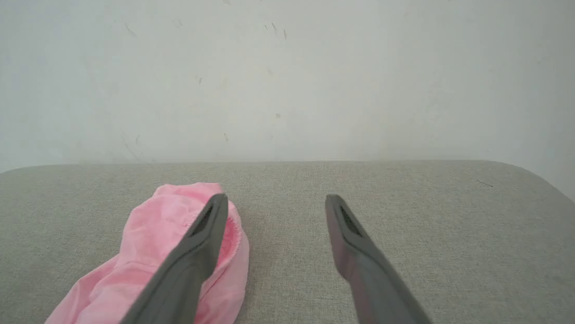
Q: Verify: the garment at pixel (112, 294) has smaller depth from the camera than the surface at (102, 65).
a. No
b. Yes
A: b
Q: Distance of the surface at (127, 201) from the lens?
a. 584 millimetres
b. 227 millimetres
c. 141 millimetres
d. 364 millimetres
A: d
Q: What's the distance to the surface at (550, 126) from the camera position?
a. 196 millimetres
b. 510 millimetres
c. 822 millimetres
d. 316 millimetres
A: b
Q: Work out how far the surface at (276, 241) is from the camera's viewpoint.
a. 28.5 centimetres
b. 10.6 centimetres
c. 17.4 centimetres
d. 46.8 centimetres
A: a
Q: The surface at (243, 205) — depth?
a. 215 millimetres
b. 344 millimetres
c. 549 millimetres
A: b
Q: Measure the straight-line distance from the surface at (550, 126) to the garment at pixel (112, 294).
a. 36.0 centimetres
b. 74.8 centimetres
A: b
